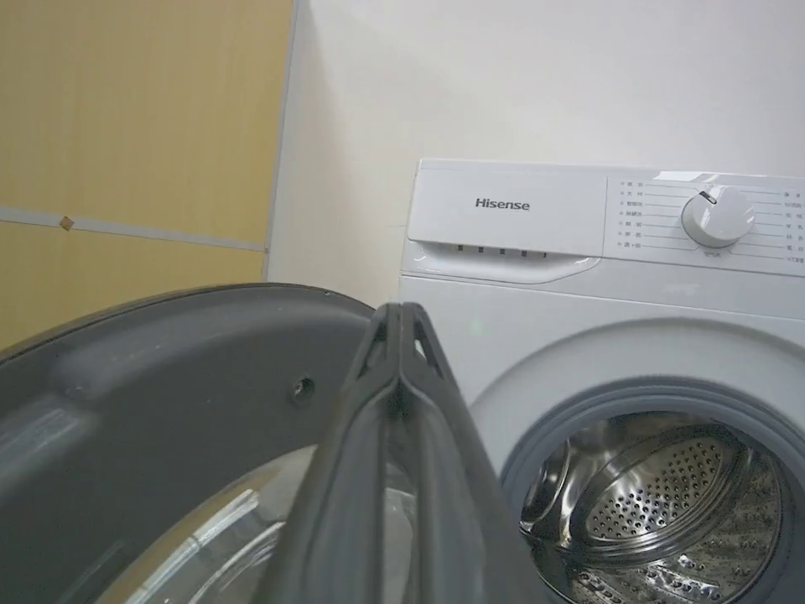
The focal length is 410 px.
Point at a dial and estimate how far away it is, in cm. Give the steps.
Location: (716, 216)
Edge pixels: (691, 238), (744, 195)
Apparent span = sqrt((744 - 691)**2 + (238 - 195)**2) = 68 px
Physical span ~ 6.3 cm
Depth = focal length * physical span / apparent span = 410 * 6.3 / 68 = 38.0 cm
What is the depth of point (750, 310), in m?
0.370
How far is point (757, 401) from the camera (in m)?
0.379
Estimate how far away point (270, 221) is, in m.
1.071
